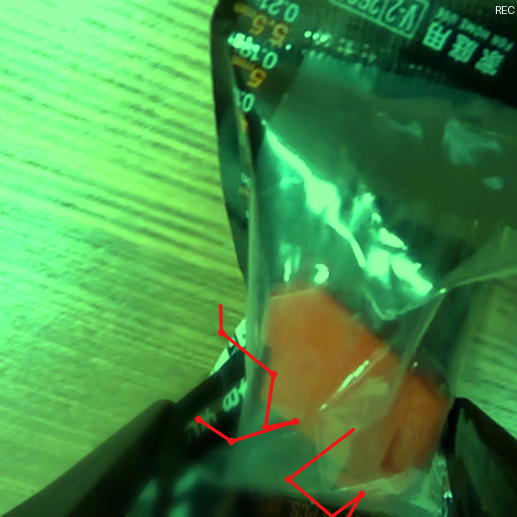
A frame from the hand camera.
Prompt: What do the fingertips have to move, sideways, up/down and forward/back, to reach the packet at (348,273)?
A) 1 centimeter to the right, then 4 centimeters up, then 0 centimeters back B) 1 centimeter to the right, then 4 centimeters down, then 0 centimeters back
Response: A)

